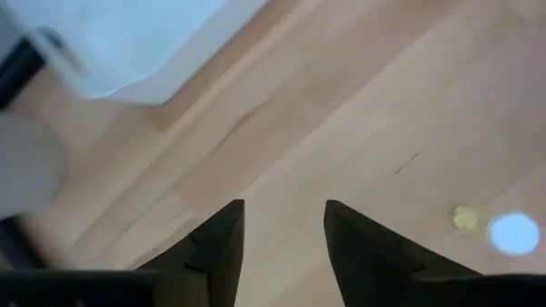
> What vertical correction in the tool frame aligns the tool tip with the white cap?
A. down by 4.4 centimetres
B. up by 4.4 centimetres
A. down by 4.4 centimetres
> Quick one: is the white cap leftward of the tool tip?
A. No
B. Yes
A. No
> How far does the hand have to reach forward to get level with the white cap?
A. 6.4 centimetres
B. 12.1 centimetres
A. 6.4 centimetres
